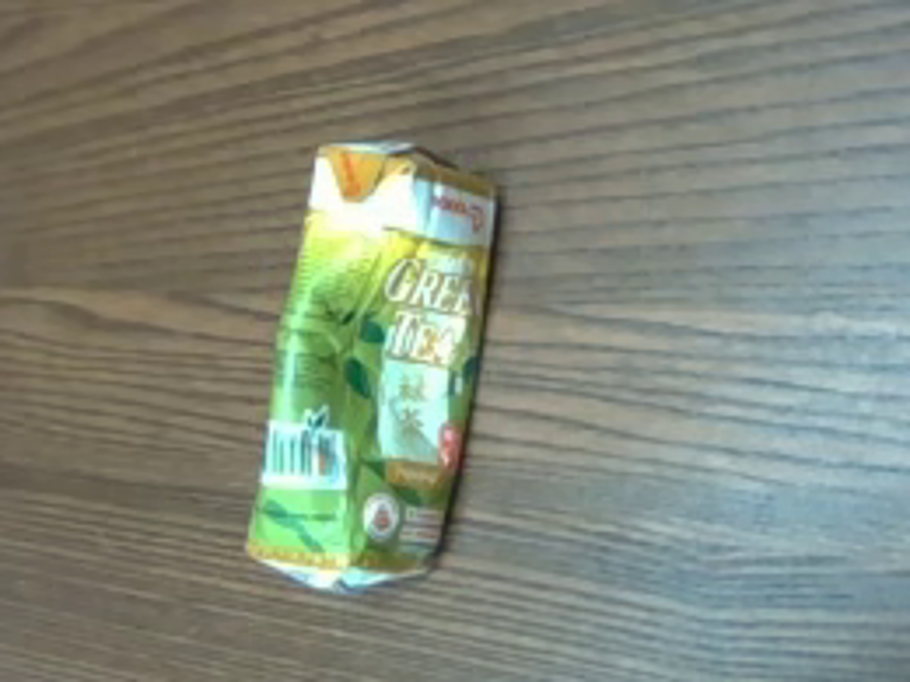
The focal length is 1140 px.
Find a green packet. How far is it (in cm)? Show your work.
Location: (383, 316)
Endpoints: (344, 588), (407, 148)
Span in the image = √((407 - 344)² + (588 - 148)²) = 444 px
Real span ≈ 13.4 cm
Distance = focal length × real span / span in the image = 1140 × 13.4 / 444 = 34.4 cm
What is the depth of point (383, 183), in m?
0.34
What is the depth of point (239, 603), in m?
0.41
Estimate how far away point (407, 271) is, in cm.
35.4
